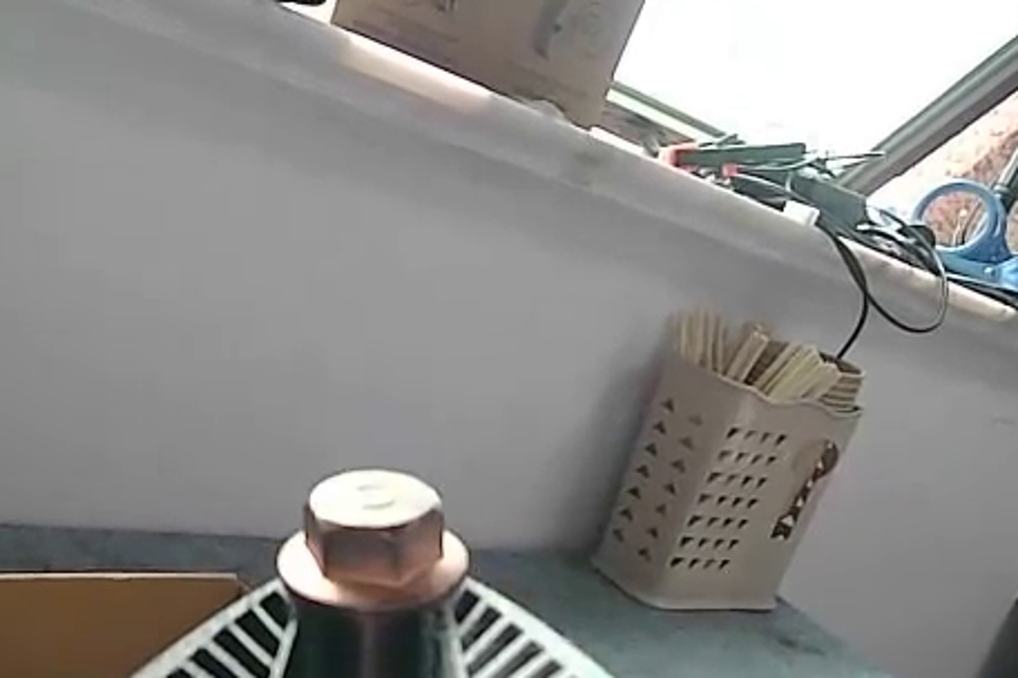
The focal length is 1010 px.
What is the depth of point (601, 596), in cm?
65.1
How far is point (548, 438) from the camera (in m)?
0.650
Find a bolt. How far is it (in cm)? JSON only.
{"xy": [371, 520], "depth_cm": 11.7}
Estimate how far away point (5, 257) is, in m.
0.435
